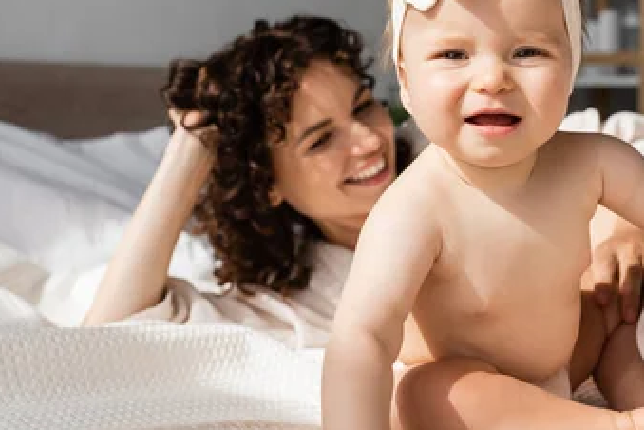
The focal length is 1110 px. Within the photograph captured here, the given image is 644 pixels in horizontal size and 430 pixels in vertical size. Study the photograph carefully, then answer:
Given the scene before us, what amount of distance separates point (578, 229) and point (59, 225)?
0.93 metres

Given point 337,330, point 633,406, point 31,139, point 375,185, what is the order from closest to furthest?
point 337,330, point 633,406, point 375,185, point 31,139

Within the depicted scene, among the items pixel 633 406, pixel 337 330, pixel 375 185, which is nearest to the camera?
pixel 337 330

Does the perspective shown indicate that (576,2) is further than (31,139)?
No

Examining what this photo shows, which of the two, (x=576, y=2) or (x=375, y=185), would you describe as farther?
(x=375, y=185)

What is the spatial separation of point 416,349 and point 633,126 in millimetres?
583

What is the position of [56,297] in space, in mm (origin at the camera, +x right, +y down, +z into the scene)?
(-361, 112, 1510)

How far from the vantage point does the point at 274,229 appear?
1494mm

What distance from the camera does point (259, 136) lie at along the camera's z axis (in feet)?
4.72

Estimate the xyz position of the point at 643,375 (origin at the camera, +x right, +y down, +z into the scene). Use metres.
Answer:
(0.31, 0.15, 1.06)

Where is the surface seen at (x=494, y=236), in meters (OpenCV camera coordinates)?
(0.14, 0.02, 0.92)

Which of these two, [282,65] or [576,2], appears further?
[282,65]

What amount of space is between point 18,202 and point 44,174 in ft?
0.32

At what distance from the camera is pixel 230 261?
1.49m

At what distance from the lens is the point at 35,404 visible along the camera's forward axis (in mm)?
991

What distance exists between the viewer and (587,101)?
3792 mm

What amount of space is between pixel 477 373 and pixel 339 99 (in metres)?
0.59

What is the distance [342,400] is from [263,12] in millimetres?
1991

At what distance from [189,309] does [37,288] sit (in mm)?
257

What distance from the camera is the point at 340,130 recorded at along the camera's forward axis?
4.63 feet

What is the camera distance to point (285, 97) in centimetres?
140

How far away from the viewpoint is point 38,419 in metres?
0.92

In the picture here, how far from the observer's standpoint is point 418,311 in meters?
0.96
